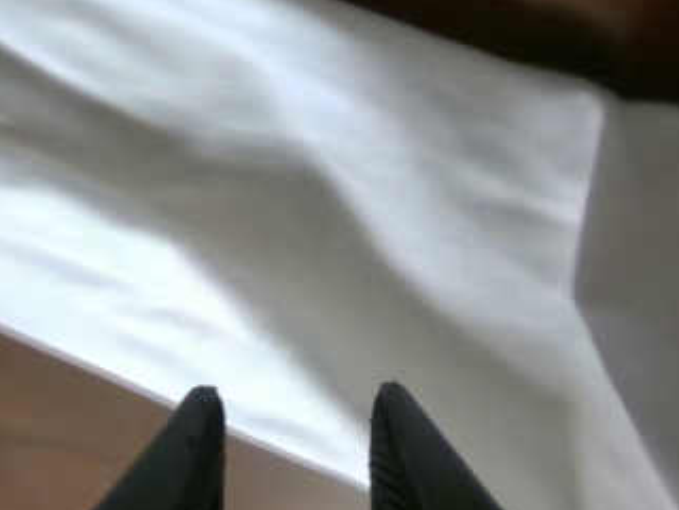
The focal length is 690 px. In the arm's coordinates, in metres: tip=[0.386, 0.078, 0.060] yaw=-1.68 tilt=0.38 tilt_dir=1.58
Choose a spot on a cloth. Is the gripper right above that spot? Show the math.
Cloth: pixel (257, 198)
Where the gripper would land: (407, 222)
Error right in the picture ≈ -0.035 m
Error up in the picture ≈ -0.001 m
Picture right, in the arm's axes = (cos(yaw), sin(yaw)) = (cos(-1.68), sin(-1.68)) = (-0.109, -0.994)
Picture up, in the arm's axes = (-sin(yaw), cos(yaw)) = (0.994, -0.109)
Move = error right · picture right + error up · picture up = -0.035 · (-0.109, -0.994) + (-0.001) · (0.994, -0.109) = (0.003, 0.035) m
Target = tip + move = (0.386, 0.078) + (0.003, 0.035) = (0.389, 0.113) m
Length of the move = √(0.003² + 0.035²) = 0.035 m
Lined up (within 0.02 m)? 0.035 ≥ 0.02, so no
